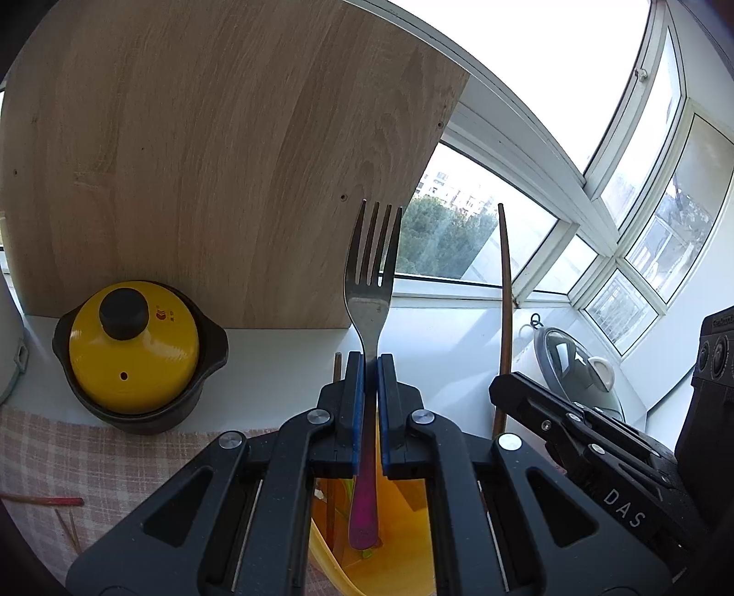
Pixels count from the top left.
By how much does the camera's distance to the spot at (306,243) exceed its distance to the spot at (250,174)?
The spot at (306,243) is 0.080 meters farther back.
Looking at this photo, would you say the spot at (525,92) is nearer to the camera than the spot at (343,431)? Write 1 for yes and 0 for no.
0
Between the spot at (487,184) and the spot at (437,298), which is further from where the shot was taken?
The spot at (437,298) is further away.
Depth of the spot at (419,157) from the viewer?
0.304 meters.
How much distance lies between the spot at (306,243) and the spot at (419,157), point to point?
About 0.169 meters, straight-line.
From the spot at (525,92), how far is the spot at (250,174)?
My estimate is 0.513 meters.
